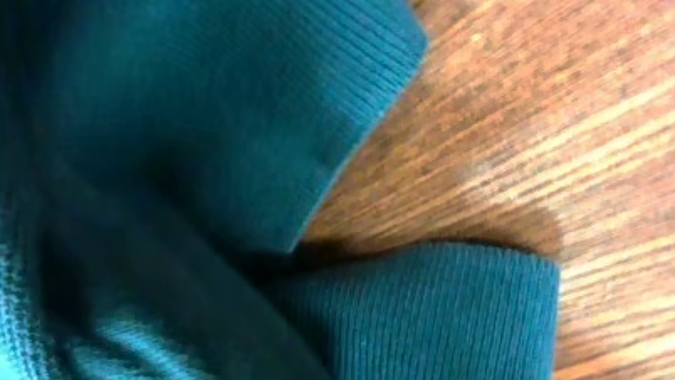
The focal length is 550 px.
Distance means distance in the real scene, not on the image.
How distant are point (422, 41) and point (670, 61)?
0.119ft

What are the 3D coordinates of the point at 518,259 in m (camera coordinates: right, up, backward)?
(0.033, -0.013, -0.102)

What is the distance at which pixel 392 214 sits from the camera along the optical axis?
0.356ft

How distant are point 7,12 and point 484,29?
83 mm

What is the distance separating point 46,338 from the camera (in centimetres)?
8.9

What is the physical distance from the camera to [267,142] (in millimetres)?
100

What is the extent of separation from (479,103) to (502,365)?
45 mm

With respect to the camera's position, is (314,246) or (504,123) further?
(314,246)

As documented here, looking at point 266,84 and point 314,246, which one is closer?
point 266,84

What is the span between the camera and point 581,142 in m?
0.091

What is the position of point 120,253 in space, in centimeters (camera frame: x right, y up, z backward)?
(-3.9, -1.1, -9.6)

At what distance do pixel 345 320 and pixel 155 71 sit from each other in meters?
0.057

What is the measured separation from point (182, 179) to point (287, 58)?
3.2 cm

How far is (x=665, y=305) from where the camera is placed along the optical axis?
0.338ft

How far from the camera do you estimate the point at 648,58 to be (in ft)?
0.270

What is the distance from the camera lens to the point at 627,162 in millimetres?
91

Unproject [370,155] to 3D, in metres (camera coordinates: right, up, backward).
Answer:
(0.006, 0.006, -0.103)

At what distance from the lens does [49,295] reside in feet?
0.301

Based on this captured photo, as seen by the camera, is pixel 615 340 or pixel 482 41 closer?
pixel 482 41

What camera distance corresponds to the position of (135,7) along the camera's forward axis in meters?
0.093
